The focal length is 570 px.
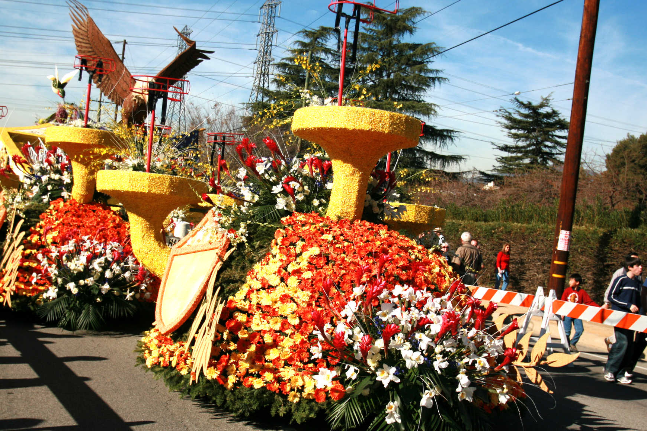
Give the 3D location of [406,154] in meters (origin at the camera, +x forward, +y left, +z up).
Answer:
(22.80, -3.29, 2.42)

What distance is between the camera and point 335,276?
167 inches

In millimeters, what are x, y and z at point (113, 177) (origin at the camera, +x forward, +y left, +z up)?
(5823, 2176, 399)

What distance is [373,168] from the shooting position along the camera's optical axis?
5153mm

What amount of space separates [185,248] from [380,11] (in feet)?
9.58

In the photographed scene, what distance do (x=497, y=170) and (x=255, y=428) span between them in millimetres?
29711

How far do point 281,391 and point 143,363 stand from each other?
65.5 inches

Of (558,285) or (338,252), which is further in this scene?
(558,285)

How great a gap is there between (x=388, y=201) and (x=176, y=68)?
5167 mm

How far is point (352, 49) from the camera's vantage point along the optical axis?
5.54 m

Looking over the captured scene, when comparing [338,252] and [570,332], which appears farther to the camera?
[570,332]

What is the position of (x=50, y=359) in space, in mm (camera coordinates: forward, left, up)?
(5665, 2771, -1461)

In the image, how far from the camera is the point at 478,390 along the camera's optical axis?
13.1 ft

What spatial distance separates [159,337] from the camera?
484cm

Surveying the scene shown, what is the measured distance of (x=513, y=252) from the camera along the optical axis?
14.8 meters

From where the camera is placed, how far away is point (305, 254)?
14.4 feet

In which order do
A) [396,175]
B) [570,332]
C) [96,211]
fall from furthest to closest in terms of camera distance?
[570,332] > [96,211] > [396,175]

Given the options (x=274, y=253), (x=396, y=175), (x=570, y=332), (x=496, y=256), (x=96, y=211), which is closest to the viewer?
(x=274, y=253)

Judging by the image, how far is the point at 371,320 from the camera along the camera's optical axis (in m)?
3.98

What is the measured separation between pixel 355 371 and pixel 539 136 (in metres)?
30.0

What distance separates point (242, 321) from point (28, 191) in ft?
19.2

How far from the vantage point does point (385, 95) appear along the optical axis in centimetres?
2253

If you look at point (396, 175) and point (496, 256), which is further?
point (496, 256)
